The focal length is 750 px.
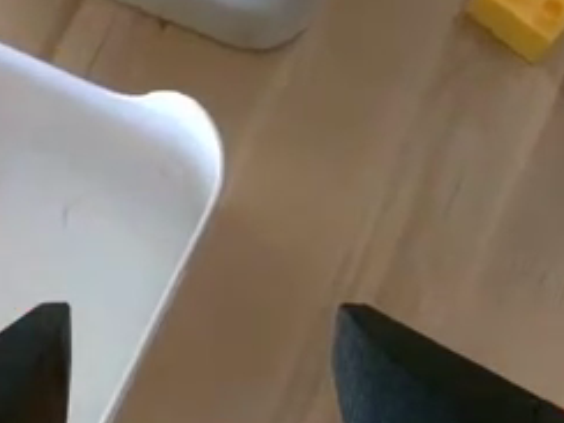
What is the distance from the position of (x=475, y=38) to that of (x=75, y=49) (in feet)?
0.49

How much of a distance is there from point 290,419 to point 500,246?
0.10 meters

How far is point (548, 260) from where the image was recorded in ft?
0.91

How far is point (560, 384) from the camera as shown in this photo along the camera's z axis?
268 millimetres

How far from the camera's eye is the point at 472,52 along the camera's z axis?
0.958 feet

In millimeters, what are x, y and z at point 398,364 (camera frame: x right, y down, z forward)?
(13, 18, 90)

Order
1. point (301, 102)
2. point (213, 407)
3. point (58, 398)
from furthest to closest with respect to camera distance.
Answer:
point (301, 102)
point (213, 407)
point (58, 398)

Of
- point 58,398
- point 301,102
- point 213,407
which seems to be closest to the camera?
point 58,398

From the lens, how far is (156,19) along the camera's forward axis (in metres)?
0.29

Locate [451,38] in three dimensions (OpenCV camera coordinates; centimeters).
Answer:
(6.1, -6.4, 29.3)

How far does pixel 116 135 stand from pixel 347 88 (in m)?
0.09

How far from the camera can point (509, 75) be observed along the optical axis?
29.1 cm

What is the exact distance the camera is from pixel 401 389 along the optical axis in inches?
3.50

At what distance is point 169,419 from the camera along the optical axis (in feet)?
0.85

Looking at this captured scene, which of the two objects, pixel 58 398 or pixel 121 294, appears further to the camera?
pixel 121 294

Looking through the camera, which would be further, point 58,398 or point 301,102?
point 301,102

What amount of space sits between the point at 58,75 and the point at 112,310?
8.7cm

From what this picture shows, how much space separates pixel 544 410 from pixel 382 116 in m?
0.21

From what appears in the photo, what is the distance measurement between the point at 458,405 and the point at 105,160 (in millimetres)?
215

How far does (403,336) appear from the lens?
9.8 centimetres

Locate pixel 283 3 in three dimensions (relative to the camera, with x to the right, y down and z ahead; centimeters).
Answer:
(-0.1, -6.7, 24.6)

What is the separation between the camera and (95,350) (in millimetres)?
260
